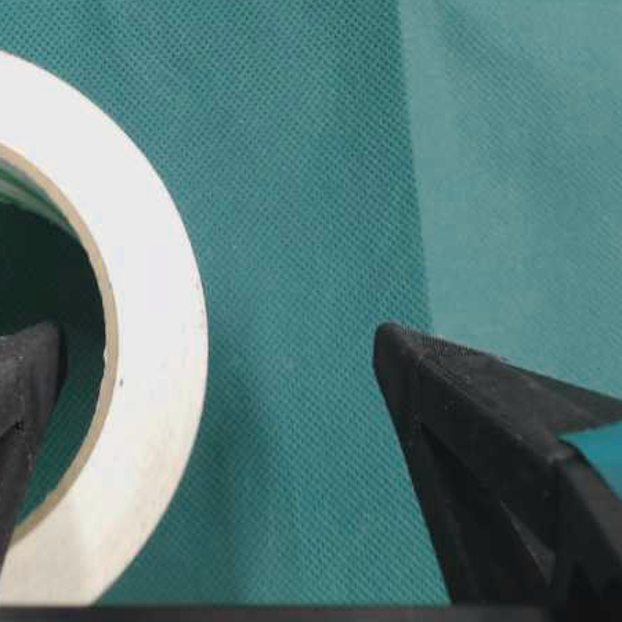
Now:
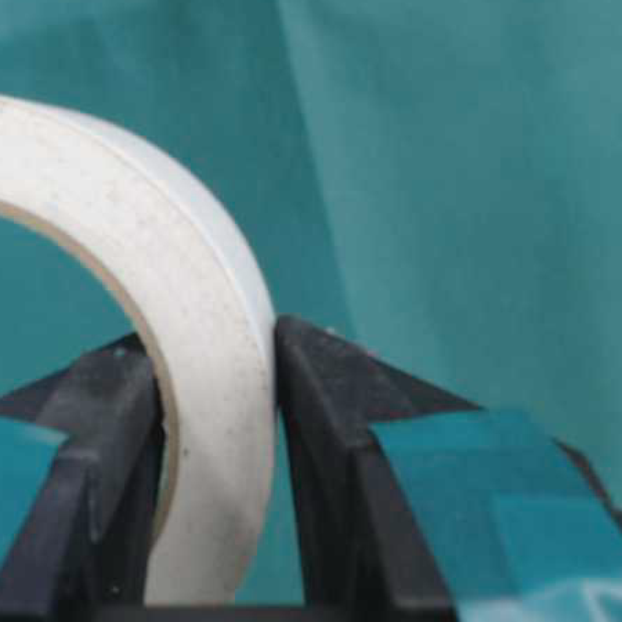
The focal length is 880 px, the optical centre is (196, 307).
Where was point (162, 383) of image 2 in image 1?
moved
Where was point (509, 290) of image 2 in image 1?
out of view
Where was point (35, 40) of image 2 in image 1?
out of view
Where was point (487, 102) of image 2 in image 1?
out of view
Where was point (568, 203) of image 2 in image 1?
out of view
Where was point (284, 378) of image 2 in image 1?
on the gripper
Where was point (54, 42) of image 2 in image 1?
out of view
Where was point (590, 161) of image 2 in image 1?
out of view
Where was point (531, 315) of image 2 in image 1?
out of view
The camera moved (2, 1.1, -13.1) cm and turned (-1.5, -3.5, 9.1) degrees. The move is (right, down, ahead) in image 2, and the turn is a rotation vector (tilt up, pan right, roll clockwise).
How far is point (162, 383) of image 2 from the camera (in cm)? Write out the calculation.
Match in image 1: it moved, so can't triangulate
Depth ≈ 13.1 cm
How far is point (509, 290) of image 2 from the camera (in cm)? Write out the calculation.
Match in image 1: out of view, so can't triangulate
Depth ≈ 33.4 cm
